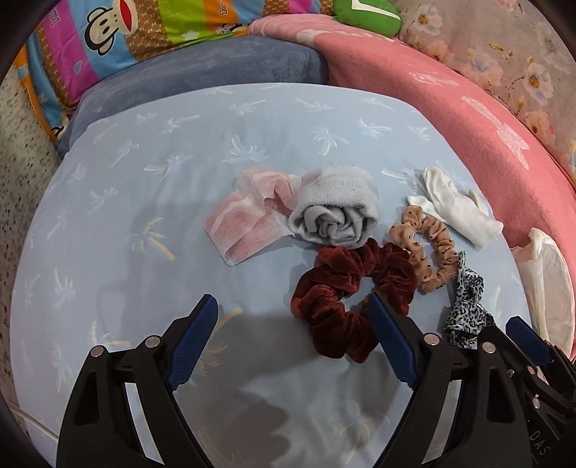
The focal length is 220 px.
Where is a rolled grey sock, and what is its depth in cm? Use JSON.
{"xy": [336, 211], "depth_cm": 12.4}
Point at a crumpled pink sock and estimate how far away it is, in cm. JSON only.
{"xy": [248, 215], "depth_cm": 14.4}
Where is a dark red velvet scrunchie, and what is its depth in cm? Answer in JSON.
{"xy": [351, 298], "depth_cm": 14.2}
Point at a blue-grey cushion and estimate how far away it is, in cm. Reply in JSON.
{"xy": [202, 68], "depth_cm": 37.0}
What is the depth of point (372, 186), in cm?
12.9
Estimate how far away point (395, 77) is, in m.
0.35
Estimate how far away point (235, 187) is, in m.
0.18
